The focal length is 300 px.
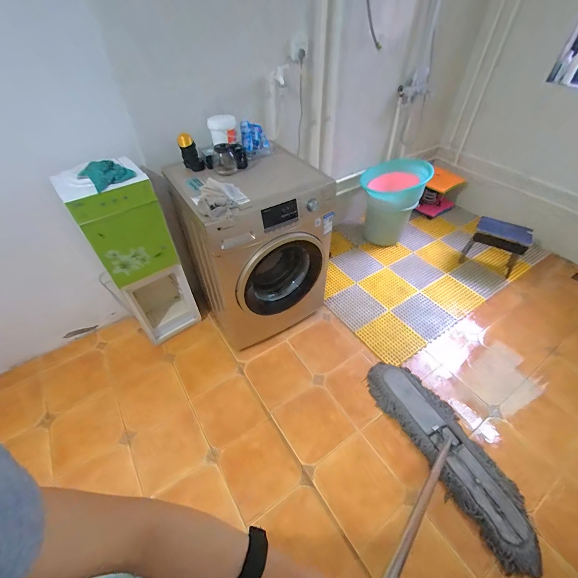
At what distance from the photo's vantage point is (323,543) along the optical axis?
42.80 inches

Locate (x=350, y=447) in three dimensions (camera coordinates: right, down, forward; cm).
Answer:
(27.2, 70.0, 130.1)

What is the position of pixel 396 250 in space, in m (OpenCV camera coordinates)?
(0.789, -0.281, 2.157)

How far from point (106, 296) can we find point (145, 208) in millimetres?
698

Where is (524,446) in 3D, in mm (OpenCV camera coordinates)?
(1025, 687, 1287)

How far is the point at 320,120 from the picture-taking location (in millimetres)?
1763

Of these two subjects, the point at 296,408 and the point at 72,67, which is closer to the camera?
the point at 72,67

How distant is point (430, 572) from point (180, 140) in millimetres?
1819

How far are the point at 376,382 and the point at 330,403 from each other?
0.252 m

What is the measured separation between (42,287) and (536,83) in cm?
316.6

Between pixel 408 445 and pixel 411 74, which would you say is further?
pixel 411 74

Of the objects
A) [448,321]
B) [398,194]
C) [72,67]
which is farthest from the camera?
[398,194]

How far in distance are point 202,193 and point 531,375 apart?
1.858m

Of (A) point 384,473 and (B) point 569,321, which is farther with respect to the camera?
(B) point 569,321

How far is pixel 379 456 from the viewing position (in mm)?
1273

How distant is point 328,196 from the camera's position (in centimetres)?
123.6

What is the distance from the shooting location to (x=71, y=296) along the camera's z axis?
152.9 centimetres

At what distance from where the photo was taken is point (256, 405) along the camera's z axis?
1.445m

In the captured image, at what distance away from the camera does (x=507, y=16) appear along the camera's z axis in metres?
1.851

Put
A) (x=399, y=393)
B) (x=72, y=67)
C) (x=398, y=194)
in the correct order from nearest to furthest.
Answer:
(x=72, y=67)
(x=399, y=393)
(x=398, y=194)

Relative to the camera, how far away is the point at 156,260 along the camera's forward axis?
1.337m

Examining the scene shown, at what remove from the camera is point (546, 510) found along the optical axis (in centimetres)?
111.8

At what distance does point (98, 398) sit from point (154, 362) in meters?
0.295
